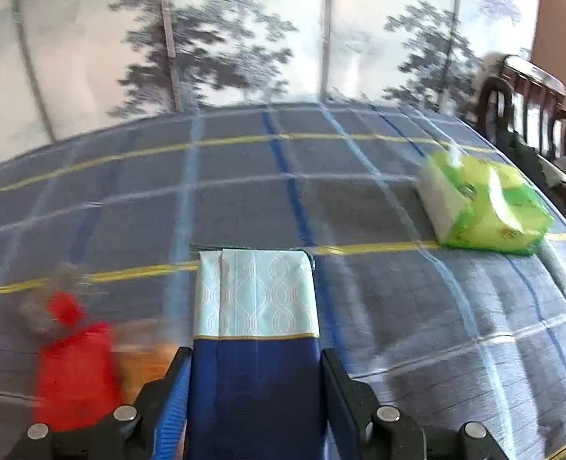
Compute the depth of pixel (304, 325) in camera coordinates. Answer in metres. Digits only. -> 0.115
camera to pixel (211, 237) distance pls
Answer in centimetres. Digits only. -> 25.5
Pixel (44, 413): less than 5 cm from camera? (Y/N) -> N
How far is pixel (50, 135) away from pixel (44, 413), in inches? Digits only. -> 43.2
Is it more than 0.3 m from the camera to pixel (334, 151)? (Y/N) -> Y
